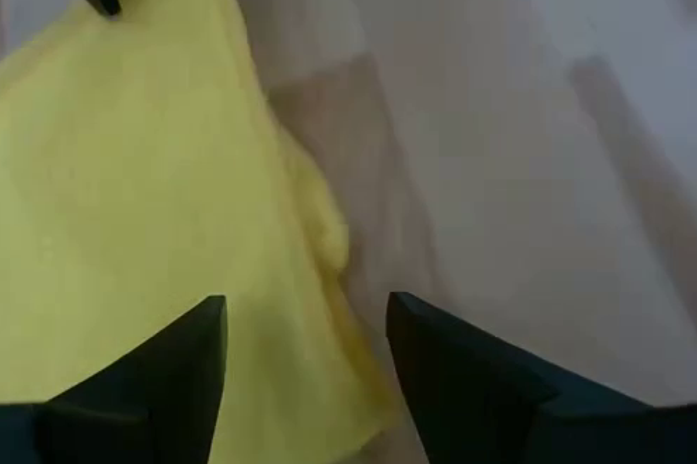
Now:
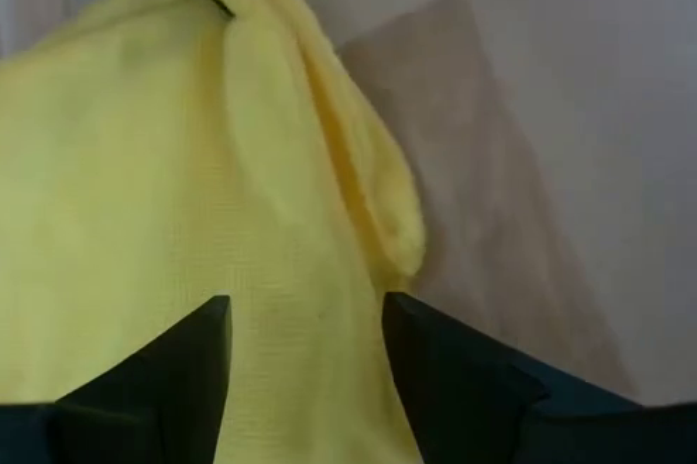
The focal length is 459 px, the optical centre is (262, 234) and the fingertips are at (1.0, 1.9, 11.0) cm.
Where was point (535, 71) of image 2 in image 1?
[429, 134]
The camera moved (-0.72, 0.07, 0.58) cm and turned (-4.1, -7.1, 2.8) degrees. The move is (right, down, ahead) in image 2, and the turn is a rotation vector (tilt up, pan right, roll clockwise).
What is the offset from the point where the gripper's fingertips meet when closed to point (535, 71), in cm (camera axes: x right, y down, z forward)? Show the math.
In image 1: (429, 134)
Lens distortion: small
With the camera's turn undone = (429, 134) rotated by (4.1, 7.1, -2.8) degrees = (494, 82)
Parallax in x = 494 - 535 = -41 px
Pixels from centre = 494 - 262 = 232 px
Depth = (focal length * move right - pixels from centre * move ahead) / parallax = (459 * (-0.72) - 232 * 0.58) / (-41) = (-330.48 - 134.56) / (-41) = -465.04 / (-41) = 11.3 cm
Right of the camera = (x - centre x) * depth / focal length = (535 - 262) * 11.3 / 459 = 6.7 cm
Down from the camera = (y - centre y) * depth / focal length = (71 - 234) * 11.3 / 459 = -4.0 cm
Offset = (right, down, depth) - fingertips = (6.7, -4.0, 11.3) - (1.0, 1.9, 11.0) = (5.7, -5.9, 0.3) cm
Would closing now pinch that exact spot? no
